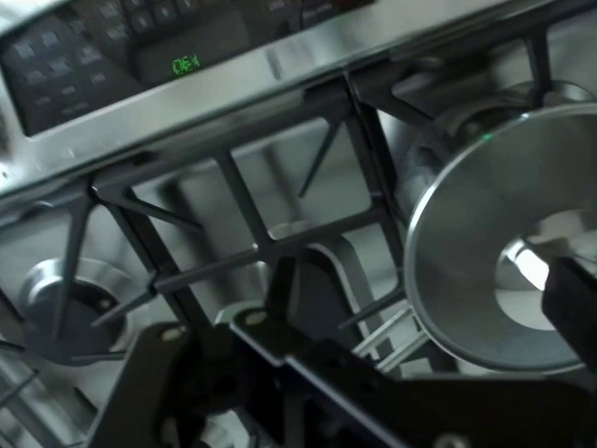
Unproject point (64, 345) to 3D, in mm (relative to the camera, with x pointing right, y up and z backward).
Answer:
(-238, -124, -485)

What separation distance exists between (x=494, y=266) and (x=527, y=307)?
0.115 feet

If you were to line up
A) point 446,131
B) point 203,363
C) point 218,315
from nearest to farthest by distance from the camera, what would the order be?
point 203,363 → point 446,131 → point 218,315

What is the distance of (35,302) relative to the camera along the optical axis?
18.47 inches

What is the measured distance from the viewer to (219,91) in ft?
1.207

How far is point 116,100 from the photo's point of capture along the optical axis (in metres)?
0.390

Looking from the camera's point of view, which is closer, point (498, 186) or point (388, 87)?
point (498, 186)

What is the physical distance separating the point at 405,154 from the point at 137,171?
0.733 ft

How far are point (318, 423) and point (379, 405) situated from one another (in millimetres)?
27

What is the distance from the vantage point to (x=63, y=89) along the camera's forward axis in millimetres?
397

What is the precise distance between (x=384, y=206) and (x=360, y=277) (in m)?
0.110

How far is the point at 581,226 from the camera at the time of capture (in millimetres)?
251

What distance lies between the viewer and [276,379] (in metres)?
0.100

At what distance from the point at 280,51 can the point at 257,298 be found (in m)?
0.249

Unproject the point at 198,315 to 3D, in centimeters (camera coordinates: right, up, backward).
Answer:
(-10.1, -9.3, -47.2)

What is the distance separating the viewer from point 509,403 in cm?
8.6

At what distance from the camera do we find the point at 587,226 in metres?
0.251

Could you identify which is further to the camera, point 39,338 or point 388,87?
point 39,338

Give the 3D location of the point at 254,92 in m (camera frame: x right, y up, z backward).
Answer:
(-0.034, 0.104, -0.365)

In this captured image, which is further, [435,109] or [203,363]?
[435,109]

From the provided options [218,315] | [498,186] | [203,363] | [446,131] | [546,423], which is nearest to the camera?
[546,423]

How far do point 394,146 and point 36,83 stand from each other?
303 mm

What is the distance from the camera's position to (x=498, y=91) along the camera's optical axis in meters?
0.341
